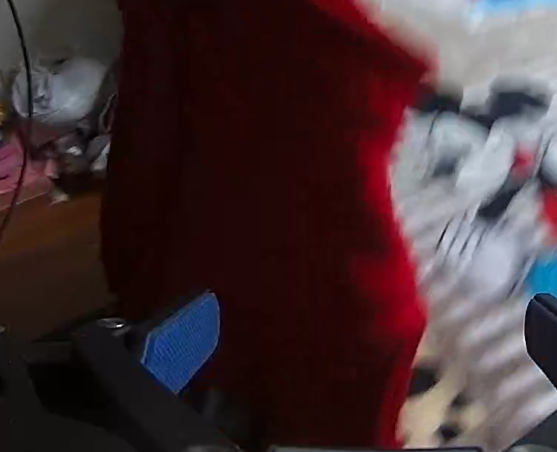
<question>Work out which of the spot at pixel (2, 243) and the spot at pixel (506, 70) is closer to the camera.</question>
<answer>spot at pixel (506, 70)</answer>
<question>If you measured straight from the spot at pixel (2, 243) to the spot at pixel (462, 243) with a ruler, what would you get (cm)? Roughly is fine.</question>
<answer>149</answer>
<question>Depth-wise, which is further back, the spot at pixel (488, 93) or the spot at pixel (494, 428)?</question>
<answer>spot at pixel (488, 93)</answer>
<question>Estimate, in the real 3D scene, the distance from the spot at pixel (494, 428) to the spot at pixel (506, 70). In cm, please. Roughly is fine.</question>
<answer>44</answer>
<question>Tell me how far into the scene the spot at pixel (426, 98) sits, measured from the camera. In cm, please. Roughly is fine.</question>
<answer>57</answer>
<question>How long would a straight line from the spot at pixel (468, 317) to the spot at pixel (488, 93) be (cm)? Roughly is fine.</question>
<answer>30</answer>
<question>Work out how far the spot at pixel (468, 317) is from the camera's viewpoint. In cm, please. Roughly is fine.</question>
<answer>36</answer>
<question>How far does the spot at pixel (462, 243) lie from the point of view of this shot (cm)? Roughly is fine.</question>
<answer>41</answer>
